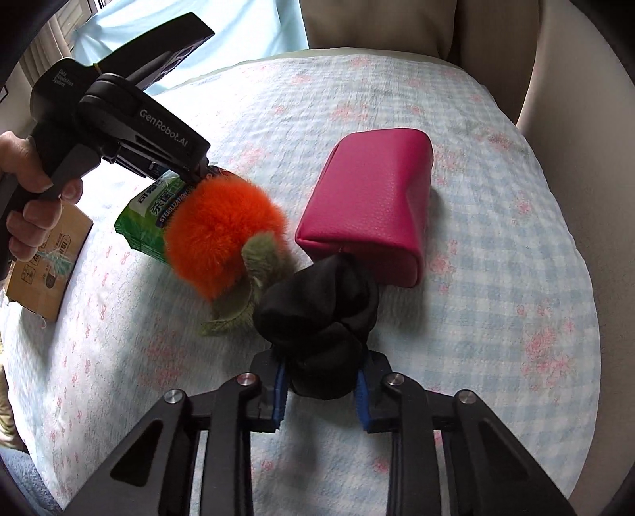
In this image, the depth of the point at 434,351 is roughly 116 mm.
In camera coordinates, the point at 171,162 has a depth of 112 mm.
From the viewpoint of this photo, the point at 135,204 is 135 mm away.
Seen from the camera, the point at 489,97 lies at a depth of 226 mm.
